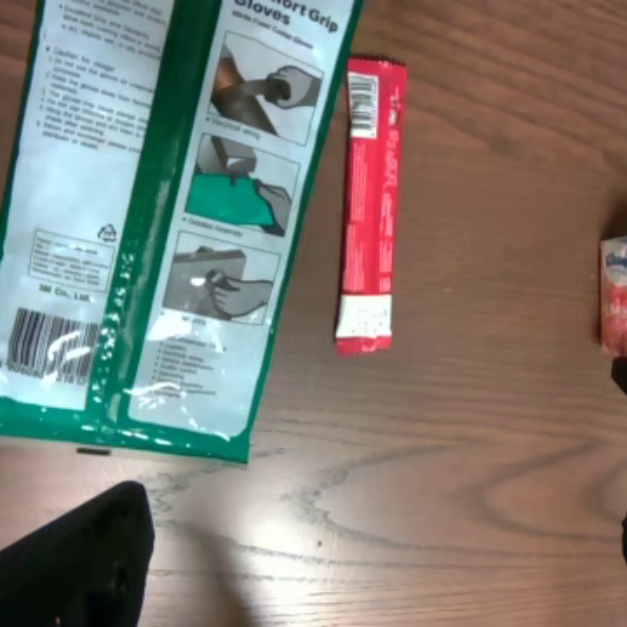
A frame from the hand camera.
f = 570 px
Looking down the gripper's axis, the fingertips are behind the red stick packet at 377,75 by 24.7 cm.
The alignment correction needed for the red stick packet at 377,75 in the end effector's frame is 0.4 cm left and 5.5 cm up.
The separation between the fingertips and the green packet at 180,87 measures 23.3 cm.
